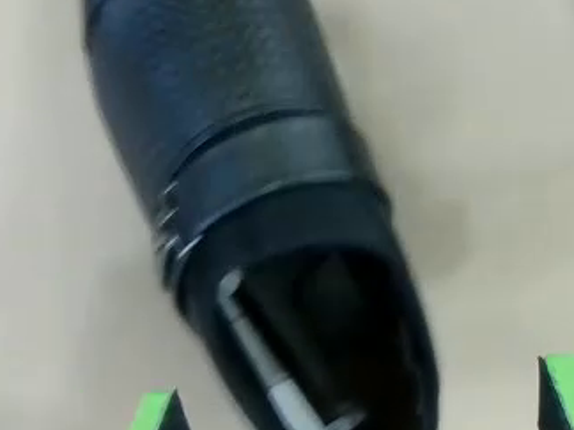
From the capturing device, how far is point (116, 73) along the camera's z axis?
218 mm

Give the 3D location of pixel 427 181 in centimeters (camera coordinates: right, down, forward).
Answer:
(6.2, -1.5, 28.0)

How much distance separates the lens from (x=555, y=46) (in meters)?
0.274

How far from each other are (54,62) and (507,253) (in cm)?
22.1

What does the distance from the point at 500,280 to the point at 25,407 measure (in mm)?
234

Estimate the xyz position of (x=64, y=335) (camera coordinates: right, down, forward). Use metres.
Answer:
(-0.100, 0.054, 0.274)

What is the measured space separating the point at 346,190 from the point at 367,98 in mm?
98

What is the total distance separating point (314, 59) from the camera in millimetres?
207

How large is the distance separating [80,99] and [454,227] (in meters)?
0.173

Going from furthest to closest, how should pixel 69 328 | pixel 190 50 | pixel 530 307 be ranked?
pixel 530 307 > pixel 69 328 > pixel 190 50

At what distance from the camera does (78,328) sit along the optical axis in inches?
10.79

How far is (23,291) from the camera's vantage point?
0.879 feet

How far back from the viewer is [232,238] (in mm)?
178

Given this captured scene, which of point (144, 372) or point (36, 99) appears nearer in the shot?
point (36, 99)

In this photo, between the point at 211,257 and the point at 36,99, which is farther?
the point at 36,99

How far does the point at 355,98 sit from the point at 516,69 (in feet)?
0.253

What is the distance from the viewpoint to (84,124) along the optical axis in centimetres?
25.8

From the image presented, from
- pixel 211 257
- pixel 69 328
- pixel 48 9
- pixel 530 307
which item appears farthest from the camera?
pixel 530 307

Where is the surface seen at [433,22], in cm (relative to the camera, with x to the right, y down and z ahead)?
(6.3, -8.4, 26.6)

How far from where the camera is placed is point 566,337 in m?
0.304

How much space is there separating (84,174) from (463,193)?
16.7 cm

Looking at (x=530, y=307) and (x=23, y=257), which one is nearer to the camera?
(x=23, y=257)

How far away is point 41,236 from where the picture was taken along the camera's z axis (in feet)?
0.868
